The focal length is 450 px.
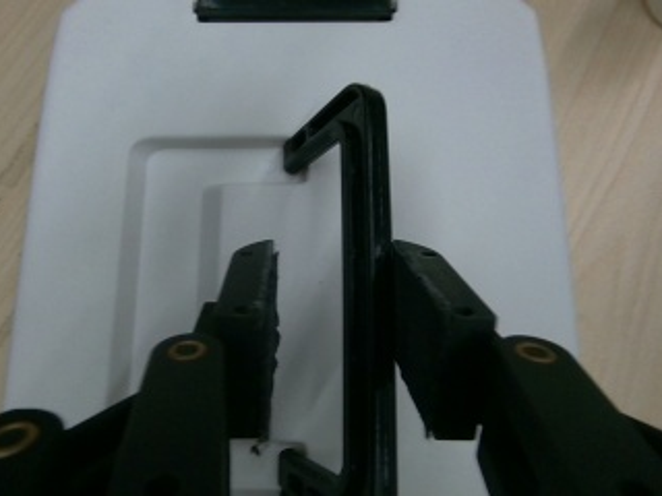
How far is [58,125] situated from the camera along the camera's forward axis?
0.14 meters

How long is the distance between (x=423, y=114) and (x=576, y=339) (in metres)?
0.09

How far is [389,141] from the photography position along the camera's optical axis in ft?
0.49

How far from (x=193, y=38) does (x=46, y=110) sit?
0.182ft

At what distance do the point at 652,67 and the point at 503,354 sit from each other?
0.595ft

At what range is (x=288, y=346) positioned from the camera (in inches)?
5.42

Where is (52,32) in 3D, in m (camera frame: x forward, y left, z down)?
(0.180, 0.118, -0.092)

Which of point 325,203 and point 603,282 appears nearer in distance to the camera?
point 325,203

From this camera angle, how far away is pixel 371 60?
6.07 inches

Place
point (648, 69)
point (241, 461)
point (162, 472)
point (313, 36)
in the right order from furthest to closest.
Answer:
point (648, 69)
point (313, 36)
point (241, 461)
point (162, 472)

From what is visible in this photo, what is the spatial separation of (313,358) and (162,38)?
120 millimetres

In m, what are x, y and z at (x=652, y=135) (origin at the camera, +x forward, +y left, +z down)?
(0.185, -0.125, -0.044)

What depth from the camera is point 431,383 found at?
0.08 m

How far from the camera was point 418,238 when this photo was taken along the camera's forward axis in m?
0.14

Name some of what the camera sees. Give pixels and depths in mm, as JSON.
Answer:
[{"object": "handle", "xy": [367, 257], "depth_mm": 88}]

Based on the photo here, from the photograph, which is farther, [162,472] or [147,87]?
[147,87]

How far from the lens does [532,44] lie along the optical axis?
160 millimetres

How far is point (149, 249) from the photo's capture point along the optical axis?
0.14 metres
